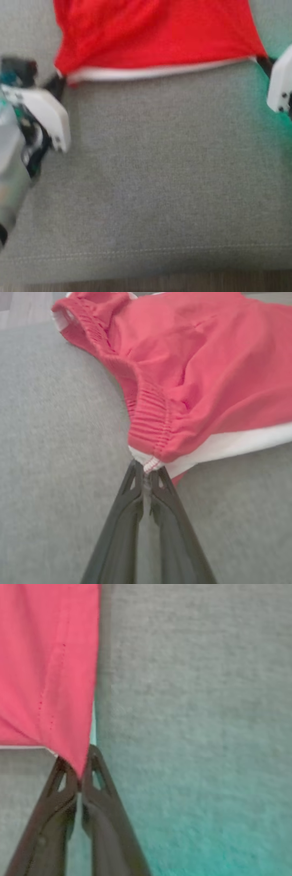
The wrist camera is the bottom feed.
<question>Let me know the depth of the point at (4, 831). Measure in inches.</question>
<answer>The estimated depth of the point at (4, 831) from the camera is 4.3 inches.</answer>
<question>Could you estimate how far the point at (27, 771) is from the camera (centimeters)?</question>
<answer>The point at (27, 771) has a depth from the camera of 11.6 centimeters.</answer>
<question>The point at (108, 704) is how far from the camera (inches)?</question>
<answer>Looking through the camera, the point at (108, 704) is about 4.8 inches away.</answer>
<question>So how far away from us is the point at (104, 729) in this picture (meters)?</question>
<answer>In camera coordinates, the point at (104, 729) has a depth of 0.121 meters.</answer>
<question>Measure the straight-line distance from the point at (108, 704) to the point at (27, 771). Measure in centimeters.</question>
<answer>The straight-line distance between the point at (108, 704) and the point at (27, 771) is 4.6 centimeters.</answer>
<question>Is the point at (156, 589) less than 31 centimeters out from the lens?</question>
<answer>Yes.</answer>
